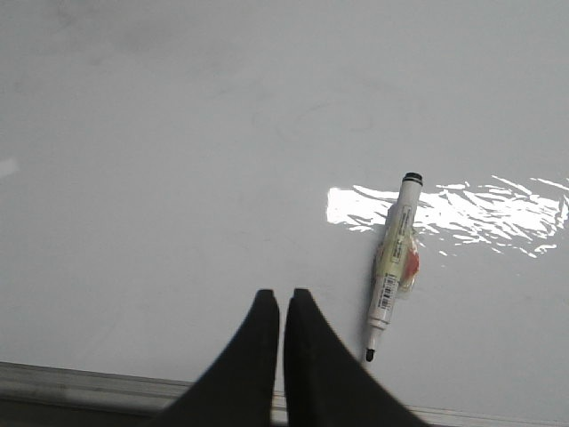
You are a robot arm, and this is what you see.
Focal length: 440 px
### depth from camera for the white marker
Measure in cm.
About 30.7 centimetres.

